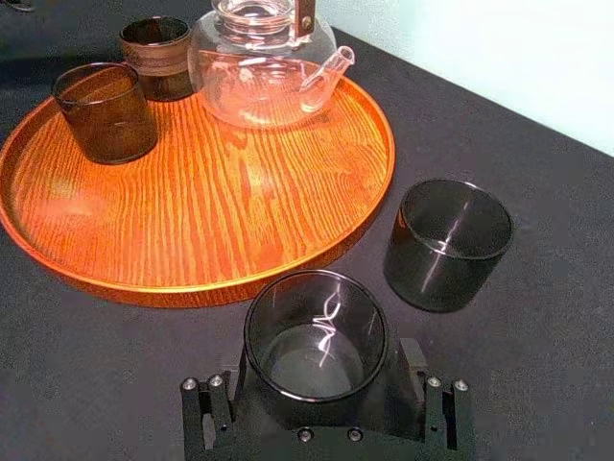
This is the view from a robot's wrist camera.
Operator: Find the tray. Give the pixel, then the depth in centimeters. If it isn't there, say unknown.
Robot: (222, 212), 28.8cm
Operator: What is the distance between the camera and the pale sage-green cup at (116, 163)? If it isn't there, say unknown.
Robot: unknown
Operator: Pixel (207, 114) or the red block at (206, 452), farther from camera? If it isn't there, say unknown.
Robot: unknown
